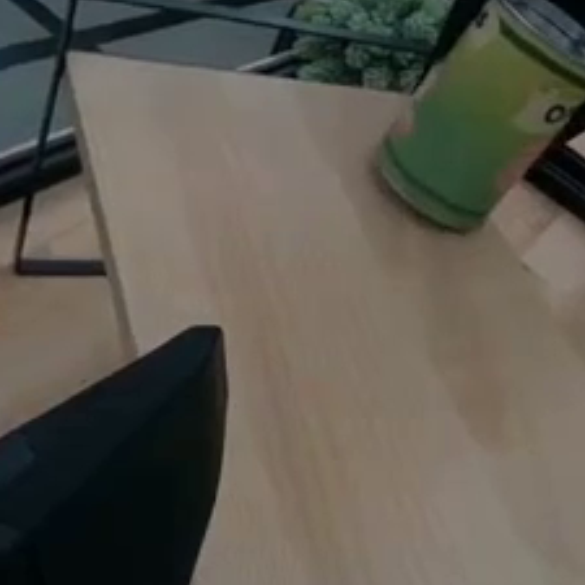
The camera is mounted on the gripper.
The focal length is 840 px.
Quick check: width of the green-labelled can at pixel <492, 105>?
About 6.4 centimeters.
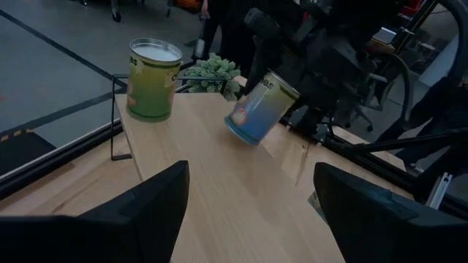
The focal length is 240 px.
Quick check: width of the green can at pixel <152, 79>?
About 6.3 centimeters.
